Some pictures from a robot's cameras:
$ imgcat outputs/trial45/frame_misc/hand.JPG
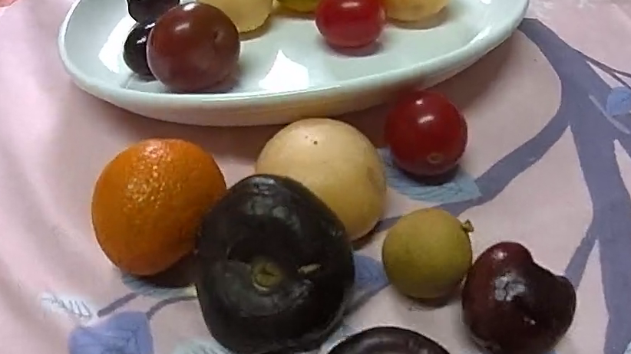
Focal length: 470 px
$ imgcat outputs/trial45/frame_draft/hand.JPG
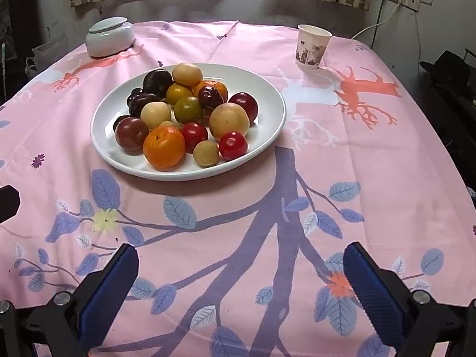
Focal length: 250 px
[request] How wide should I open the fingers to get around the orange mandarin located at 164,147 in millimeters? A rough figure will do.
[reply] Looks like 45 millimeters.
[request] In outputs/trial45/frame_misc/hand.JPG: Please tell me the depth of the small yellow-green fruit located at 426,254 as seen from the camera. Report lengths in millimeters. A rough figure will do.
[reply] 127 millimeters.
